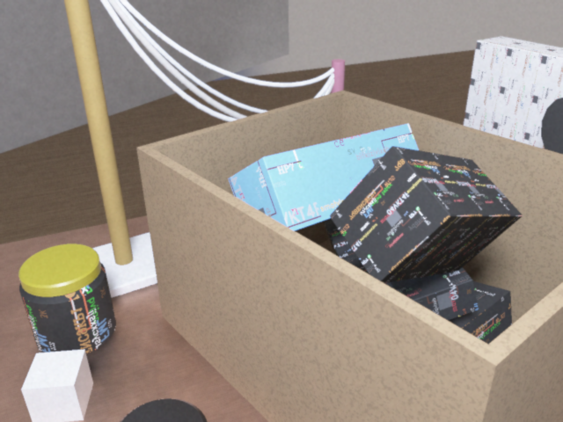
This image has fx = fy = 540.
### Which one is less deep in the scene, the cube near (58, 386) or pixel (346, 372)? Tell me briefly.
It looks like pixel (346, 372) is nearer.

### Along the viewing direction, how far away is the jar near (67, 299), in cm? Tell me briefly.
Around 55.4 cm.

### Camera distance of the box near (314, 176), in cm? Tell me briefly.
51.2 cm or so.

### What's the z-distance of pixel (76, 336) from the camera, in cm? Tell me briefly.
Roughly 57.6 cm.

